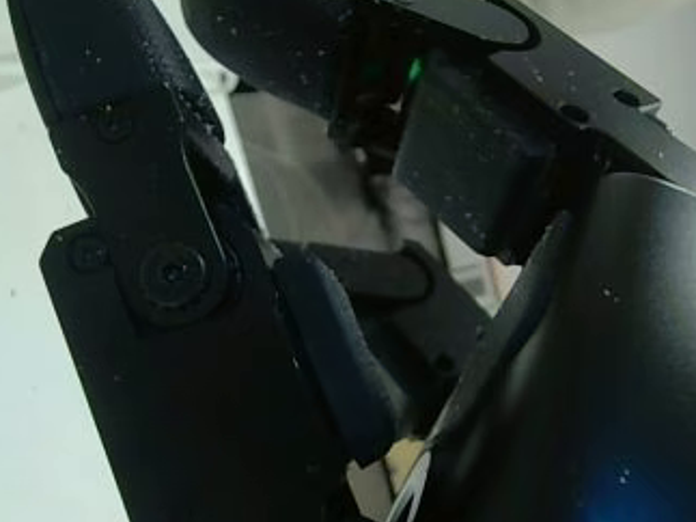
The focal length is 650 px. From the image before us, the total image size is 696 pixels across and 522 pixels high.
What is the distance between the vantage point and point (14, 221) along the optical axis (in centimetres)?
32.7

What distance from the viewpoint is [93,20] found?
89 mm

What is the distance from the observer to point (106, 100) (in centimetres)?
8.5

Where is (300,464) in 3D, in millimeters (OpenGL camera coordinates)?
(-5, -23, -71)

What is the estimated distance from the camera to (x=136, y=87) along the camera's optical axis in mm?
86

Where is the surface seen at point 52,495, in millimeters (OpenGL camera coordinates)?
(-138, -110, -306)

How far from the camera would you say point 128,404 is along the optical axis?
2.92 inches

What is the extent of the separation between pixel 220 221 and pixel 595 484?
2.10 inches

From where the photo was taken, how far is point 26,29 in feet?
0.292

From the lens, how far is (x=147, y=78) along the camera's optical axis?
0.086 metres

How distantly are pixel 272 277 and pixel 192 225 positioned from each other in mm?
11

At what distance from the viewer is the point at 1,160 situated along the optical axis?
32.9 cm

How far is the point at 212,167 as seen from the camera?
0.278 ft

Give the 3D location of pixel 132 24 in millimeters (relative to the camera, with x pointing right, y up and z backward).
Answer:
(-27, 30, -89)
